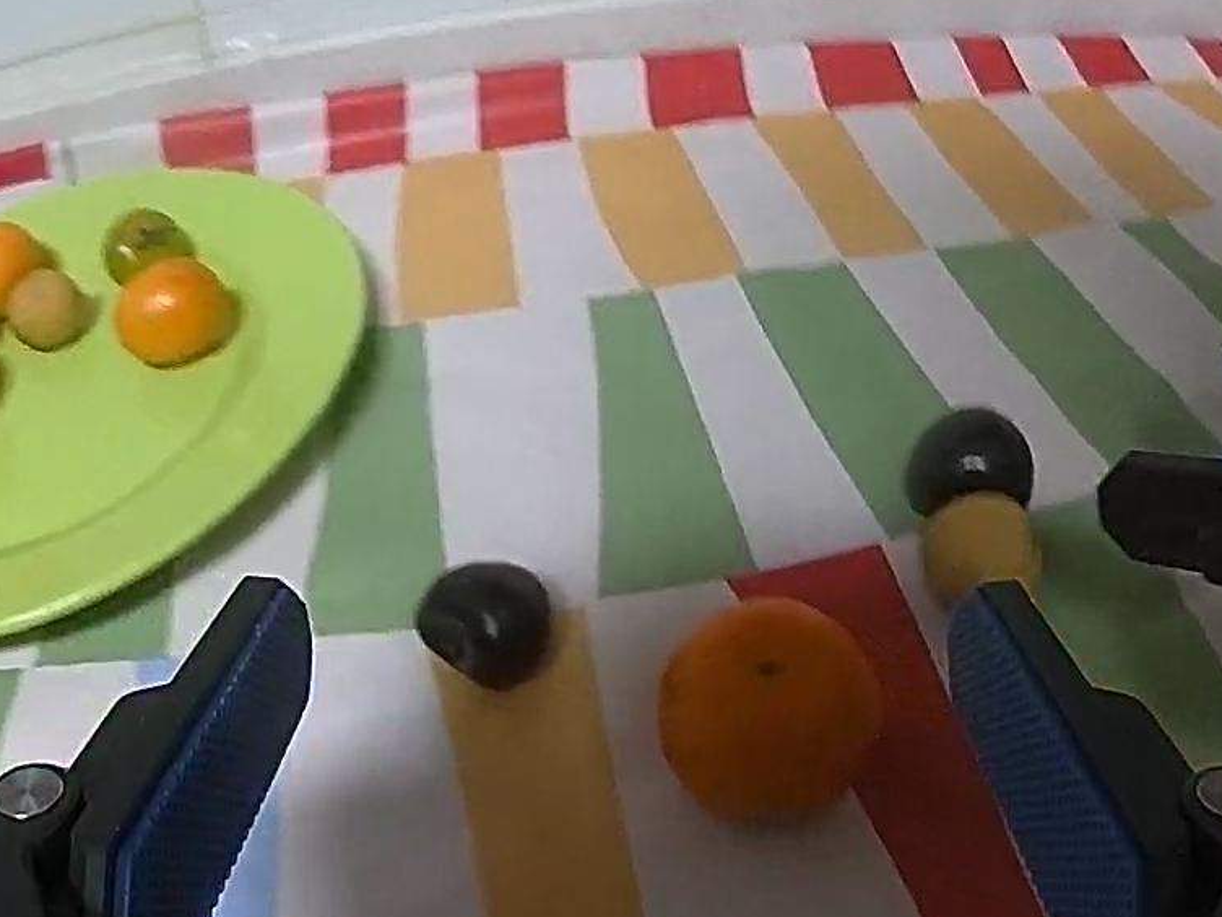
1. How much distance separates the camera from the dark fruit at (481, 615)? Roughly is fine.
I'd say 19 cm.
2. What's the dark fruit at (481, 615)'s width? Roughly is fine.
It's about 3 cm across.
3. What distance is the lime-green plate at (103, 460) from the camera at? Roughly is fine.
The lime-green plate at (103, 460) sits about 25 cm away.
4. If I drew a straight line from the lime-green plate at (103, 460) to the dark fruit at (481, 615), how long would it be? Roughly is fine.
That's roughly 14 cm.
